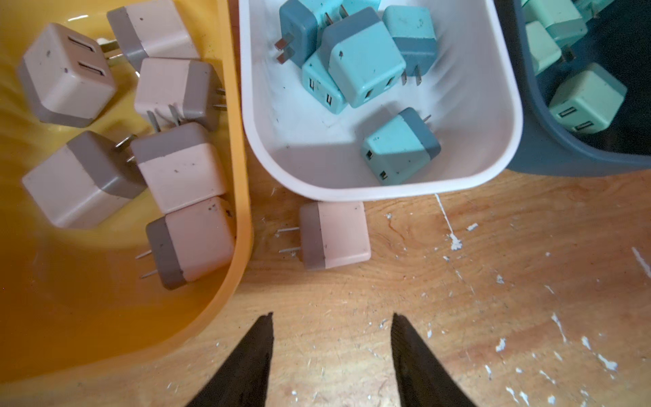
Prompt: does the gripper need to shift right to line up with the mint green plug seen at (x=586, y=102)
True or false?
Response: true

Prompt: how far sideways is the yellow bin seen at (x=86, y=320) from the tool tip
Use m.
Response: left 0.155m

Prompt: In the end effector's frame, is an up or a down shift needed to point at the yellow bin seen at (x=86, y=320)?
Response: down

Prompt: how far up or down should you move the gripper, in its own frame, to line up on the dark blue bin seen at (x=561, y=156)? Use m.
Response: up 0.043m

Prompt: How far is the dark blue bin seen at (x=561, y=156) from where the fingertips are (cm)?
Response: 17.8cm

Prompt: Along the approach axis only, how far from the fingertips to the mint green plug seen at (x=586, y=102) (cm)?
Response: 13.9cm

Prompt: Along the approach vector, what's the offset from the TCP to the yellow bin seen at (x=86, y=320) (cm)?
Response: 3.5cm

